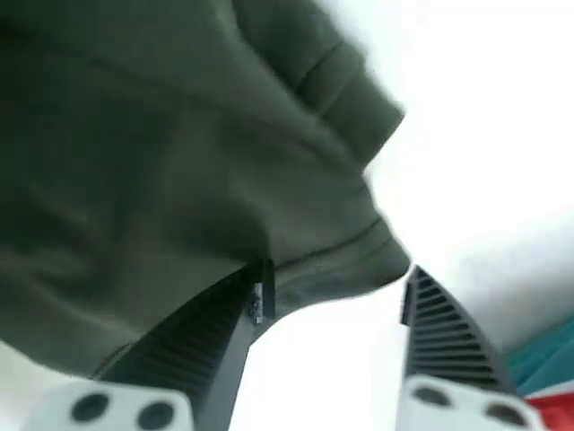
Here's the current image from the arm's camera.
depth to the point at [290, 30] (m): 0.105
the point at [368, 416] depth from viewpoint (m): 0.196
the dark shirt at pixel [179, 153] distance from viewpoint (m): 0.121
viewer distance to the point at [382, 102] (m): 0.114
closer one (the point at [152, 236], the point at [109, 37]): point at [109, 37]
